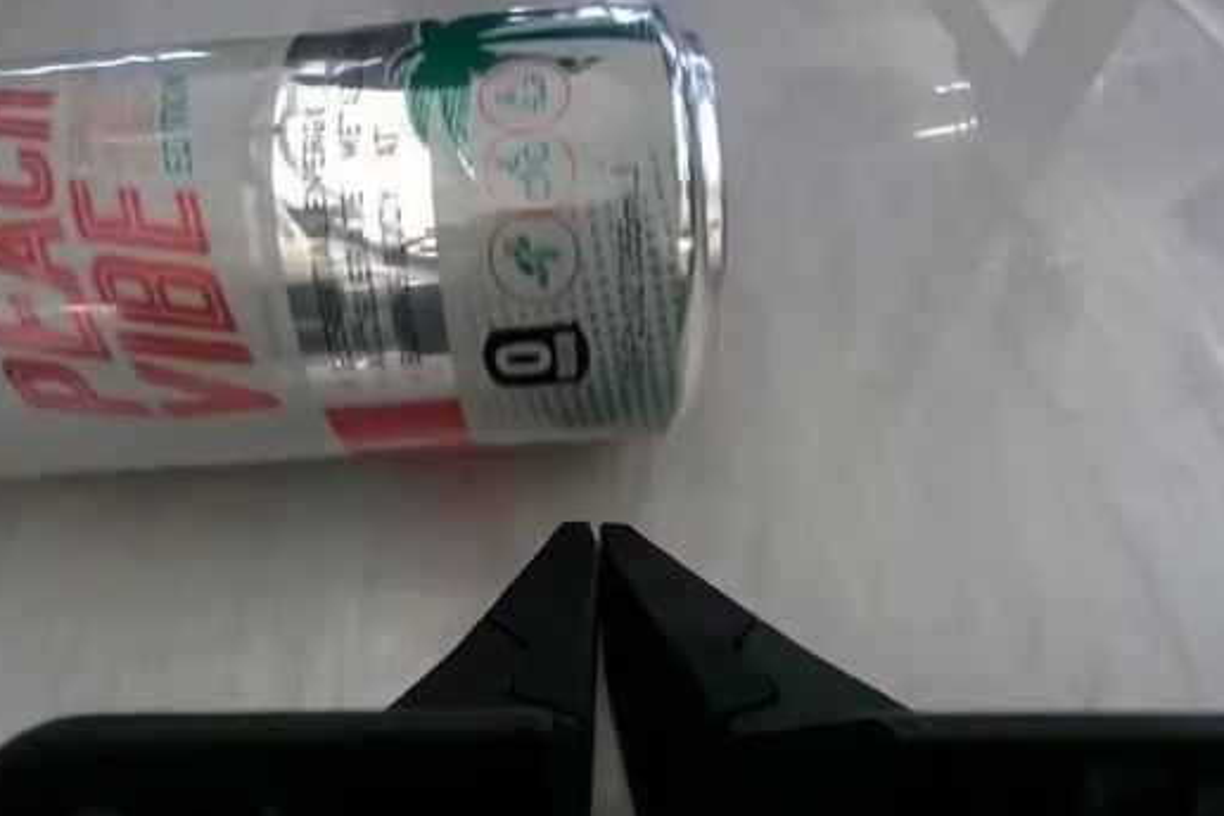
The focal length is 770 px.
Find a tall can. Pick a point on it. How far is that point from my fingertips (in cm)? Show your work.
Where the fingertips would meet: at (593, 559), depth ≈ 11.0 cm
Tall can: at (338, 243), depth ≈ 9.0 cm
Ahead = object depth − fingertip depth = 9.0 − 11.0 = -2.0 cm
Right of the fingertips ≈ -3.2 cm
Down from the fingertips ≈ -4.0 cm
Straight-line distance = √(ahead² + right² + down²) = √((-2.0)² + (-3.2)² + (-4.0)²) = 5.5 cm
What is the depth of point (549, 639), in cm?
7.1
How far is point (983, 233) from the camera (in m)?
0.146
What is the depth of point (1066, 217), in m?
0.146
